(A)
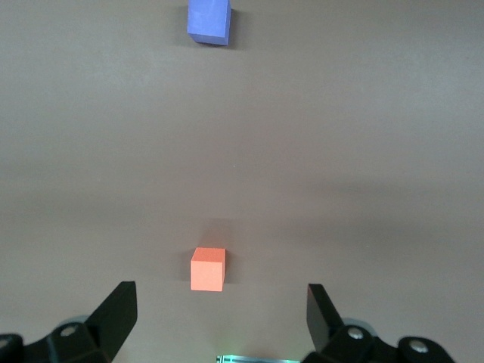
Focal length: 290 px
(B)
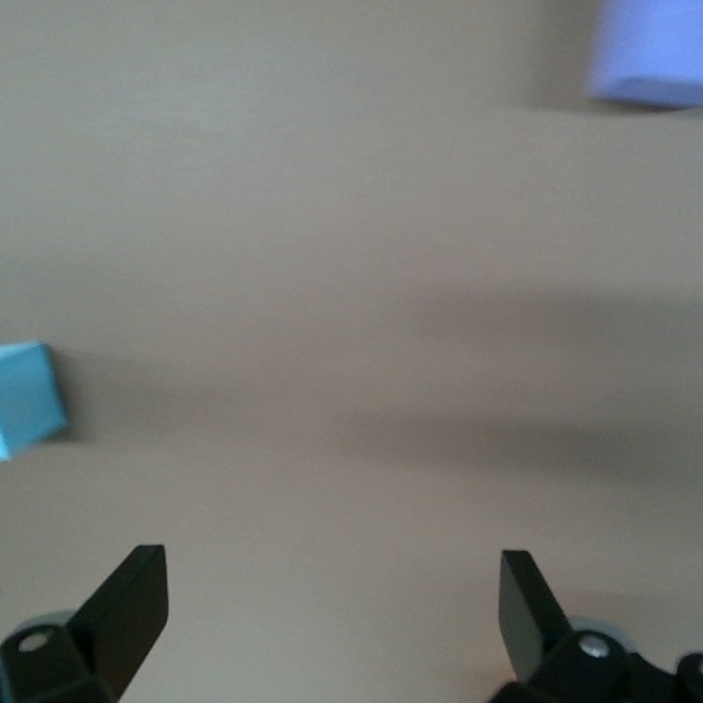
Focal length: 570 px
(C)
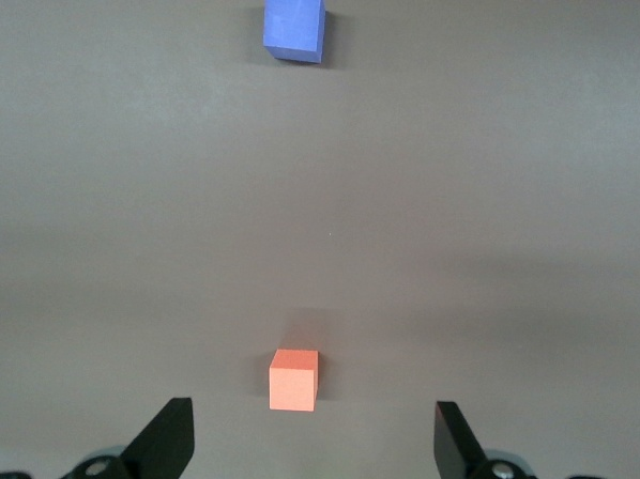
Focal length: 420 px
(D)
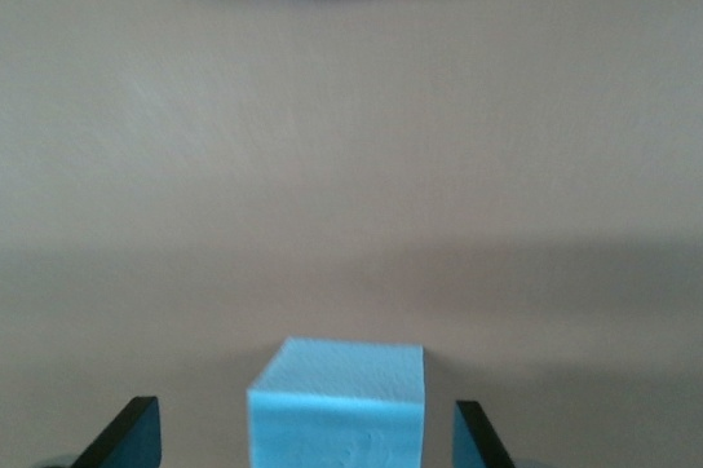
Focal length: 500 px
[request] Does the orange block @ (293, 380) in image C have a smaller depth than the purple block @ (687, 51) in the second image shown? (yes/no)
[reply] No
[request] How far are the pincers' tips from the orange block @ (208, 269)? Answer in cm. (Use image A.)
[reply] About 41.6 cm
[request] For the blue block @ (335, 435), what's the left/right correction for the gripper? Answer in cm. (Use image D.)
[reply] Right by 0.8 cm
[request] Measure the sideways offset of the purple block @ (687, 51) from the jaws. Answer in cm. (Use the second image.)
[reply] Right by 15.5 cm
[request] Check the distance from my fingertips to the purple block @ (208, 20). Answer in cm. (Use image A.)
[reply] About 42.1 cm
